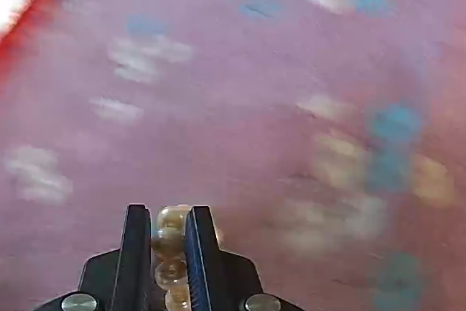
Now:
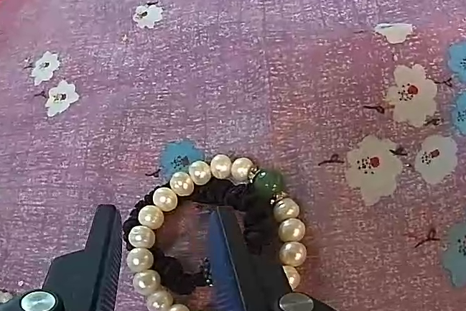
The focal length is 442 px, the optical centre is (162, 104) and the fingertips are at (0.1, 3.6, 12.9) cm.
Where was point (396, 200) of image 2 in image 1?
[326, 253]
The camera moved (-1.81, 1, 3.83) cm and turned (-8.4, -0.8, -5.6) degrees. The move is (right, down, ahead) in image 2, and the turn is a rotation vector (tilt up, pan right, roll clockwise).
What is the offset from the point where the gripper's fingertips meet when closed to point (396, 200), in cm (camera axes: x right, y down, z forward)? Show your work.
In image 1: (326, 253)
Lens distortion: too large to triangulate
Depth by eye ≈ 14.2 cm
Right of the camera ≈ 8.5 cm
Down from the camera ≈ 3.5 cm
From the fingertips = (right, down, depth) − fingertips = (8.5, 3.5, 14.2) − (0.1, 3.6, 12.9) = (8.4, -0.1, 1.3) cm
Would closing now pinch that exact spot? no
